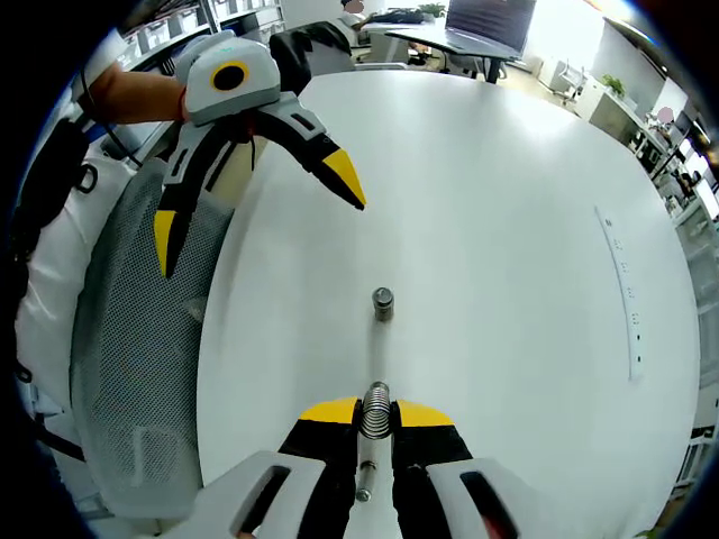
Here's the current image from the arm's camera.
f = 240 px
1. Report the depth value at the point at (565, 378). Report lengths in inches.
7 in
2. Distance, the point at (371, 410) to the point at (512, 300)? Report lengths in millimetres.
195 mm
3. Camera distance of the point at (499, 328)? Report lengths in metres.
0.21 m
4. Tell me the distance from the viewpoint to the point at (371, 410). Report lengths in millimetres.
99 mm
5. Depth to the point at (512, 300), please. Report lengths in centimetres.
22 cm
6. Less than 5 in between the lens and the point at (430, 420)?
Yes
